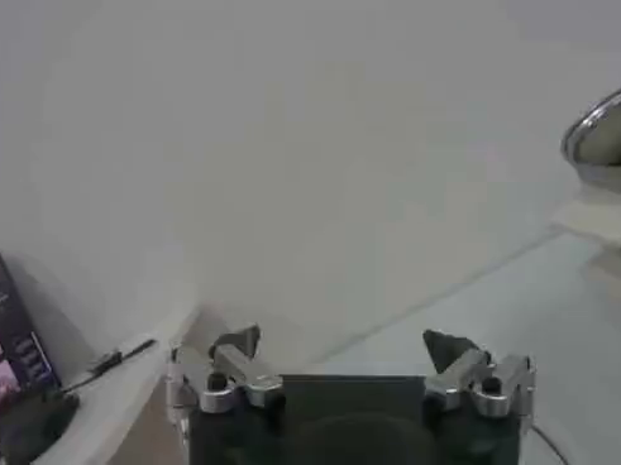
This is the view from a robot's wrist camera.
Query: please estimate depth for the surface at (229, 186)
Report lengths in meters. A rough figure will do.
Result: 0.66m.
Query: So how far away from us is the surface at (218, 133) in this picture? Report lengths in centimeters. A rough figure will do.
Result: 64cm.
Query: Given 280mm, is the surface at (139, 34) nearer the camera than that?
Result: Nope.
